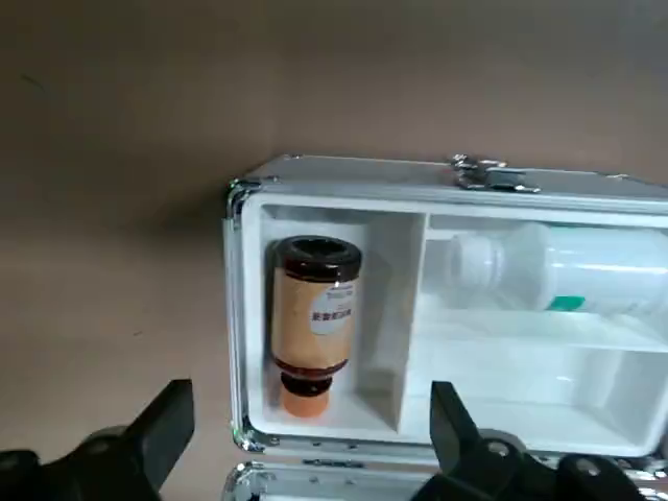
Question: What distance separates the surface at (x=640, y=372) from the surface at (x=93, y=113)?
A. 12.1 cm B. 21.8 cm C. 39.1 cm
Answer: C. 39.1 cm

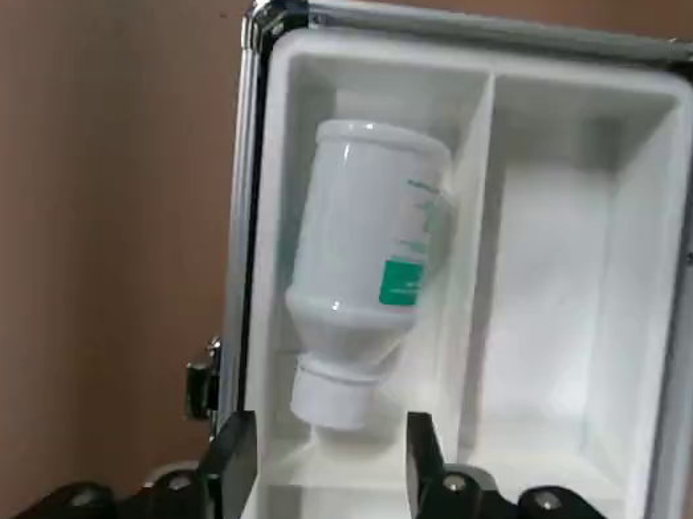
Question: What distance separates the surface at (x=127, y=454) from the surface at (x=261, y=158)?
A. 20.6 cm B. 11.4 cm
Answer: A. 20.6 cm

